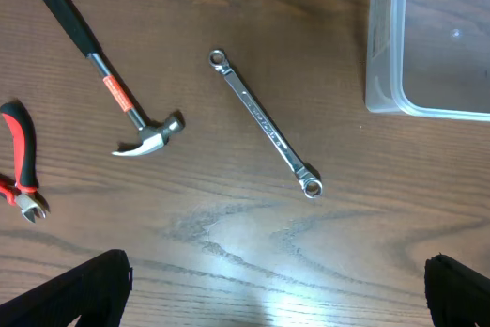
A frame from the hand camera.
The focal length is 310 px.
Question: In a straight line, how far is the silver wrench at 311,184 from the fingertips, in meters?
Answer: Close to 0.201 m.

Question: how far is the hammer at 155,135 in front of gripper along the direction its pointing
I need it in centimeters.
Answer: 18.7 cm forward.

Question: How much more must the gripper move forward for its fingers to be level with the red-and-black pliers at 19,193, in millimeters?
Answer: 167 mm in the pointing direction.

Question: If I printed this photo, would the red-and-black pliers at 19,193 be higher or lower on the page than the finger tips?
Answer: In the photo, the red-and-black pliers at 19,193 appears higher than the finger tips.

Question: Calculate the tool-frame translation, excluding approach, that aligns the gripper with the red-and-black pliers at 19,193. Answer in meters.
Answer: The gripper should go 0.241 m left and 0.077 m down.

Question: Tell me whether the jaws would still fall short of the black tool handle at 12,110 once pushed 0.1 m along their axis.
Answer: yep

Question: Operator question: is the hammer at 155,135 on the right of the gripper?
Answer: nope

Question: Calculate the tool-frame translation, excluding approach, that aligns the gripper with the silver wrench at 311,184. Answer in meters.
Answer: Aligning the claw with the silver wrench at 311,184 in the tool frame takes 0.031 m right and 0.077 m down.

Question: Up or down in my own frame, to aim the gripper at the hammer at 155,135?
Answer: For pointing at the hammer at 155,135, the required vertical shift in the gripper's frame is down.

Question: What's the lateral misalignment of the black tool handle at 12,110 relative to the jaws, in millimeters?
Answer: Just about 243 mm left.

